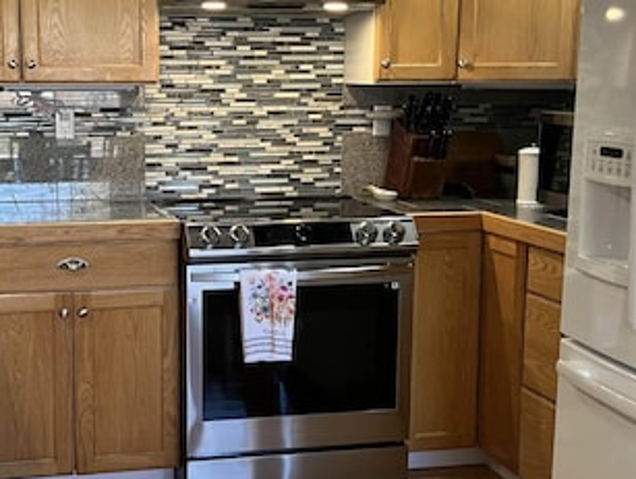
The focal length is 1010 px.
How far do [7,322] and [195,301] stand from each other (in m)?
0.60

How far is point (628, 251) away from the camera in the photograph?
2.32 metres

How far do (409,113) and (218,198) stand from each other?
787mm

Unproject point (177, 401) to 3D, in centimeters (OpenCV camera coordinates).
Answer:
(-47, 53, 330)

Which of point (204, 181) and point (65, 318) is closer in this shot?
point (65, 318)

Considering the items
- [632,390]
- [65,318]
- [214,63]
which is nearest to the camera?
[632,390]

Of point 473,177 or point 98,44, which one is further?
point 473,177

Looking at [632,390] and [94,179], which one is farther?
[94,179]

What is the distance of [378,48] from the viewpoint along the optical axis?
362cm

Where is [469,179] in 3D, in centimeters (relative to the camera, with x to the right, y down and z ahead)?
(57, -23, 397)

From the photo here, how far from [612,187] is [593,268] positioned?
19 centimetres

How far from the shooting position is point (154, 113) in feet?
12.1

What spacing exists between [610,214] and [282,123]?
1.69m

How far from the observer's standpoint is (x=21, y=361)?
3106 millimetres

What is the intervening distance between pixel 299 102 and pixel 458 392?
1226mm

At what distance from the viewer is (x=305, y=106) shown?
3.88 meters

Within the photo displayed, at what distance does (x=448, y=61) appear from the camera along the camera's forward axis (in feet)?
12.1

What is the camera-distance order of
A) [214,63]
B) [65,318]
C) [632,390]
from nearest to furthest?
[632,390], [65,318], [214,63]

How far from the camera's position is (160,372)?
326cm

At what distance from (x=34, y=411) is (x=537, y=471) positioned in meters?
1.61

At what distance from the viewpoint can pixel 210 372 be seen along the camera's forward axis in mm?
3218

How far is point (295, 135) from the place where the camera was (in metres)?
3.89

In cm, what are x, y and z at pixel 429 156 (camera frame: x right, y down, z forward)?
(40, -30, 379)
